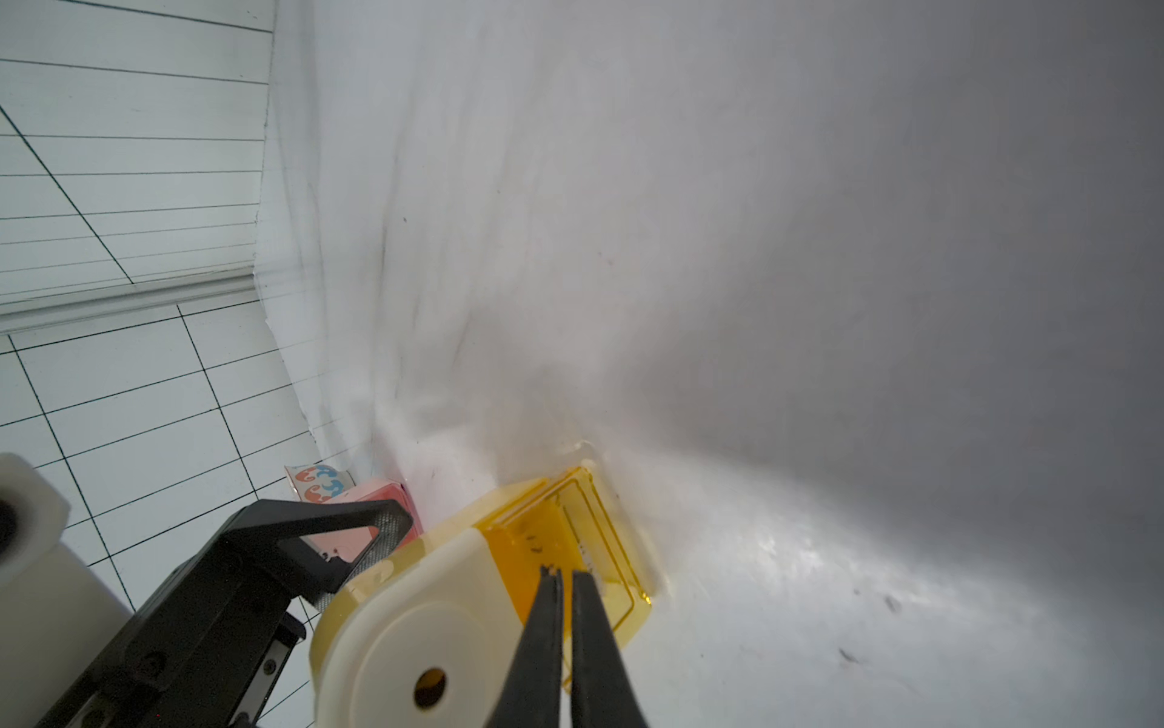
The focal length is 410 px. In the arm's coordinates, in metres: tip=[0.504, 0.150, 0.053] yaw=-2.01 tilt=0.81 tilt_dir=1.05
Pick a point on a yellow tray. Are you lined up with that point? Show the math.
Yellow tray: at (599, 523)
Going straight down, the gripper lands at: (657, 520)
Error right in the picture ≈ -0.017 m
Error up in the picture ≈ -0.010 m
Picture right, in the arm's axes = (cos(yaw), sin(yaw)) = (cos(-2.01), sin(-2.01)) = (-0.425, -0.905)
Picture up, in the arm's axes = (-sin(yaw), cos(yaw)) = (0.905, -0.425)
Move = error right × picture right + error up × picture up = -0.017 × (-0.425, -0.905) + (-0.010) × (0.905, -0.425) = (-0.002, 0.020) m
Target = tip + move = (0.504, 0.150) + (-0.002, 0.020) = (0.502, 0.170) m
Distance to move = √((-0.002)² + 0.020²) = 0.02010 m
Lined up (within 0.02 m)? 0.02010 ≥ 0.02, so no
